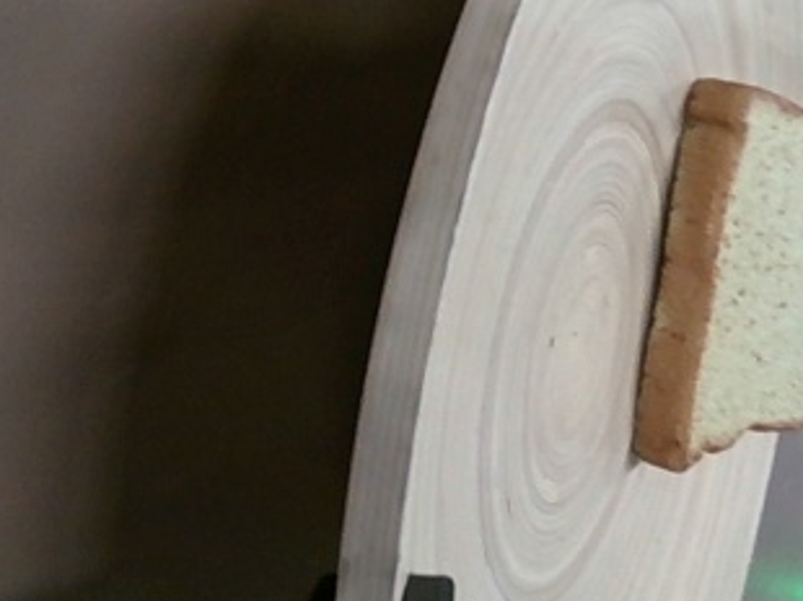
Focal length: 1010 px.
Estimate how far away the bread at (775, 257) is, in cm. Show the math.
Real size: about 9.7 cm
Opposite edges: (744, 434), (802, 108)
Apparent size = sqrt((802 - 744)^2 + (434 - 108)^2) = 331 px
Depth = focal length * real size / apparent size = 1010 * 9.7 / 331 = 29.6 cm
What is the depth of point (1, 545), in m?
0.14
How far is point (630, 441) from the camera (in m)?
0.28
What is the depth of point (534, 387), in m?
0.22
